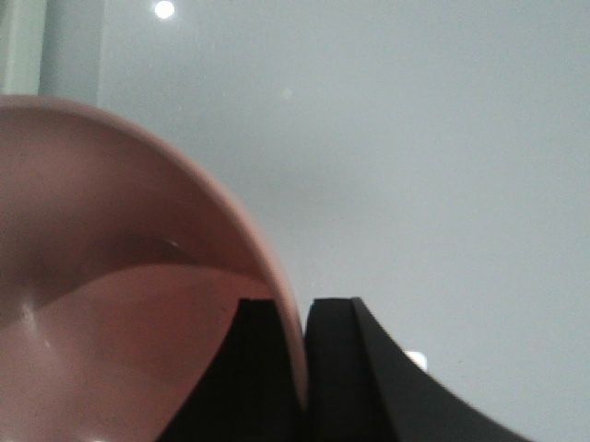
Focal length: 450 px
the spot at column 69, row 306 camera depth (mm) ... 161
est. distance the spot at column 155, row 307 to the spot at column 293, row 101 (mm) ... 181
the spot at column 414, row 374 observed depth (mm) ... 81
lens-to-spot at column 265, row 30 distance (mm) ... 304
